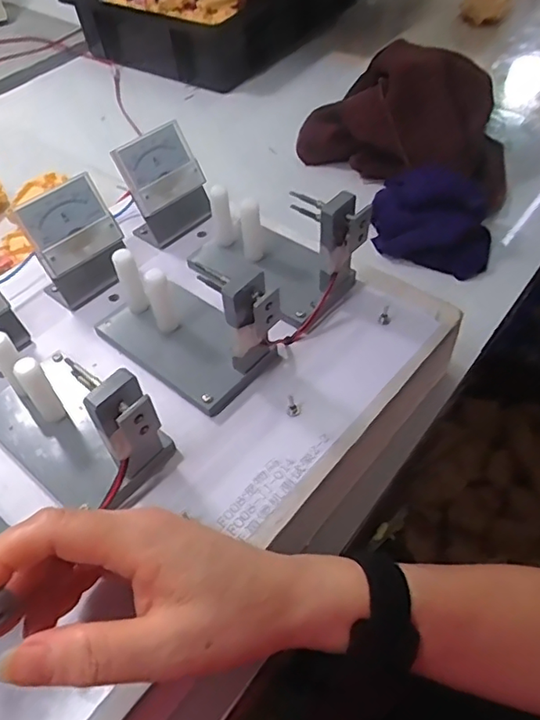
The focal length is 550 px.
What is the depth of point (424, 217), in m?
0.52
